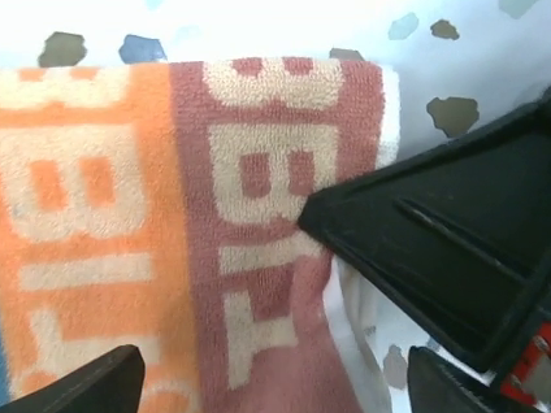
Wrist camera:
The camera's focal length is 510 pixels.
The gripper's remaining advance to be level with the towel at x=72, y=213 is 36 millimetres.
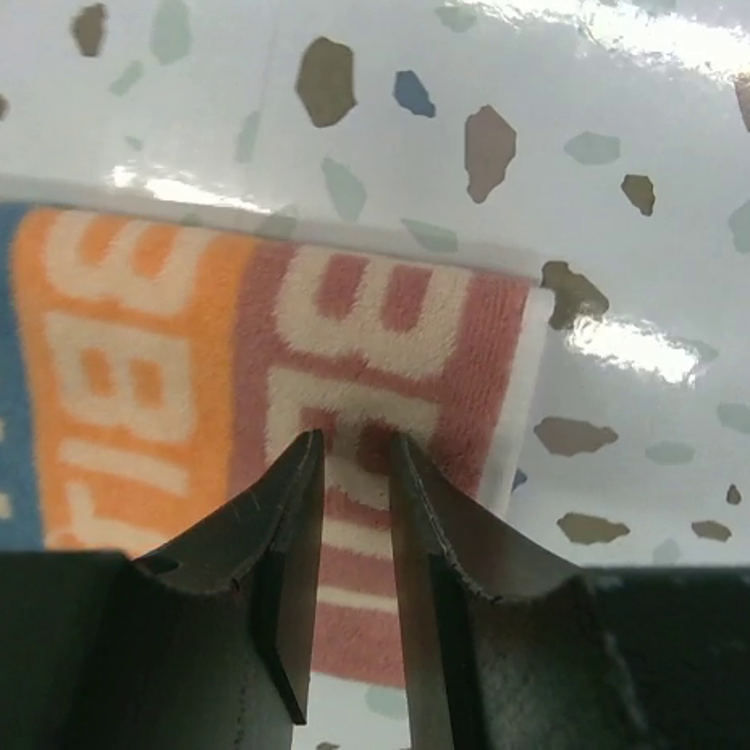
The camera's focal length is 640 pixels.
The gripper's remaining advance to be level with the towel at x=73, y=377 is 26 millimetres.
